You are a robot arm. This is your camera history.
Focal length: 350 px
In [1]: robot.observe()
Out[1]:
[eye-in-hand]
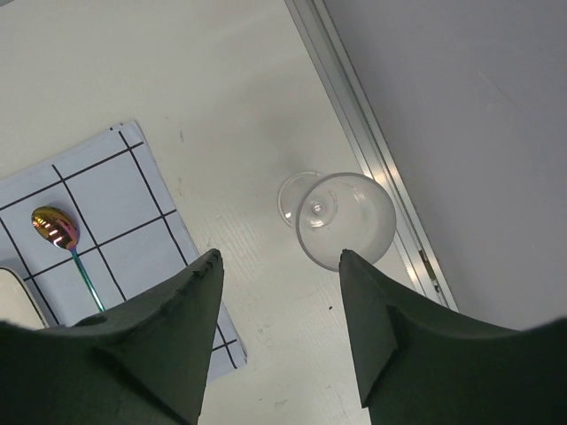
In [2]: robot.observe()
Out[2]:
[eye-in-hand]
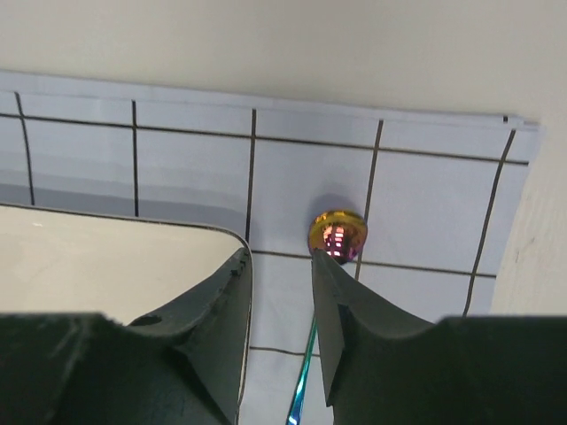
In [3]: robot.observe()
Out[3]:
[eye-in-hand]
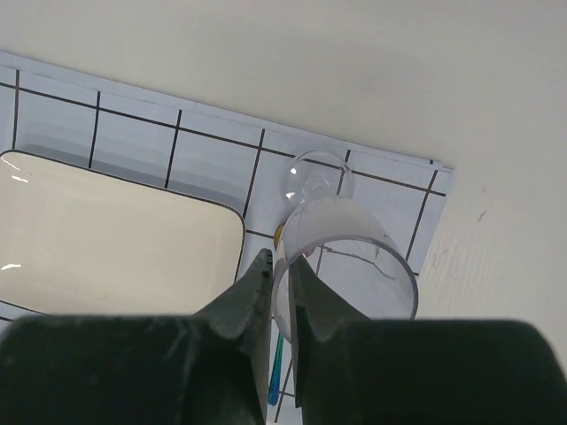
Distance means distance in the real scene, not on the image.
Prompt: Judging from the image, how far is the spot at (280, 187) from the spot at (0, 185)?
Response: 0.272 m.

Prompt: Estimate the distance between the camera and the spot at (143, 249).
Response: 0.345 m.

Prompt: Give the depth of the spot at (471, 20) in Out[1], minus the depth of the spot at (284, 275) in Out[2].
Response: -0.059 m.

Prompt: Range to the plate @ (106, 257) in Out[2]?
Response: 0.256 m.

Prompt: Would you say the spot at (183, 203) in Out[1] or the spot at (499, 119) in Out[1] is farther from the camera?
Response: The spot at (183, 203) in Out[1].

